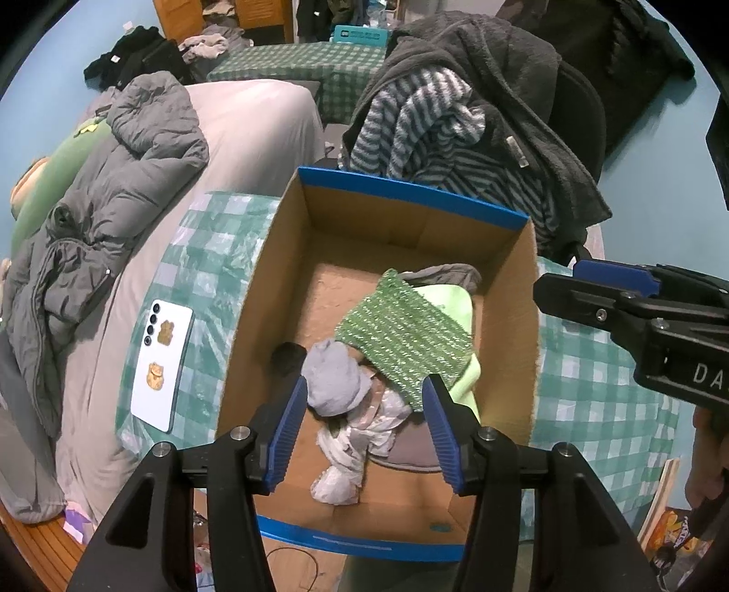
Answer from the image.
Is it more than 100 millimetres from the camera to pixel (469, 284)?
Yep.

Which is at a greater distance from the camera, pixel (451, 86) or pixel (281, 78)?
pixel (281, 78)

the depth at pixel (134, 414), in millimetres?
251

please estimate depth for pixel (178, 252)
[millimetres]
316

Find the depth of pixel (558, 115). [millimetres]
316

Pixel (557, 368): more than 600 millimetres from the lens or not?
Nope.

